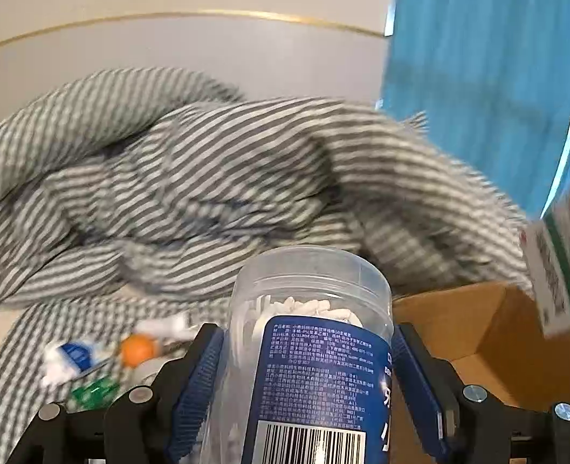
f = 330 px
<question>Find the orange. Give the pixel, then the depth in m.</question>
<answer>(137,349), 0.412 m</answer>
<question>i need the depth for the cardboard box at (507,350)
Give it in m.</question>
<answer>The depth is 0.403 m.</answer>
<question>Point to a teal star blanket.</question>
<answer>I can't see the teal star blanket here.</answer>
